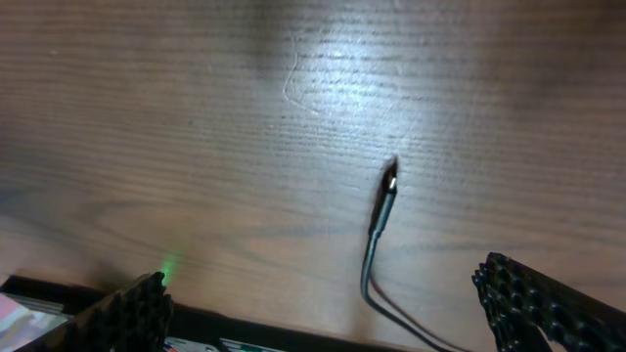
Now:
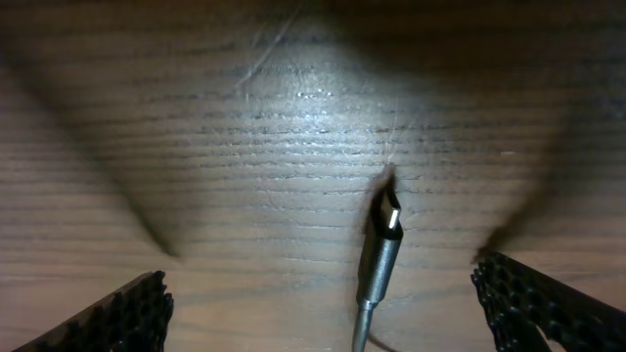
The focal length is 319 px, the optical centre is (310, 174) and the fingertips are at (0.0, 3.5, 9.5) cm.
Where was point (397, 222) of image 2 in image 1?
[395, 184]
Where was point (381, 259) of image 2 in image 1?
[384, 204]
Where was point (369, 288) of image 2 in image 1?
[376, 223]
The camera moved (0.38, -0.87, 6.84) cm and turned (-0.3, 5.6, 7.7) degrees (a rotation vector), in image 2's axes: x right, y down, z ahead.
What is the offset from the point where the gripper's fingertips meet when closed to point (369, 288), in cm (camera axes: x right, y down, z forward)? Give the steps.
In image 1: (376, 223)
Lens distortion: small
With the camera's turn undone = (376, 223) rotated by (0.3, -5.6, -7.7) degrees = (350, 213)
Shift in y = 213 − 288 = -75 px
Pixels from centre = 213 − 174 = 39 px
Depth = (focal length × move down − pixels from centre × move ahead) ÷ shift = (319 × (-0.87) − 39 × 6.84) ÷ (-75) = (-277.53 − 266.76) ÷ (-75) = -544.29 ÷ (-75) = 7.3 cm
Right of the camera = (x − centre x) × depth ÷ focal length = (369 − 310) × 7.3 ÷ 319 = 1.4 cm
Down from the camera = (y − centre y) × depth ÷ focal length = (288 − 174) × 7.3 ÷ 319 = 2.6 cm
From the fingertips = (right, down, depth) − fingertips = (1.4, 2.6, 7.3) − (0.0, 3.5, 9.5) = (1.4, -0.9, -2.2) cm
Would the fingertips close on that exact spot? maybe
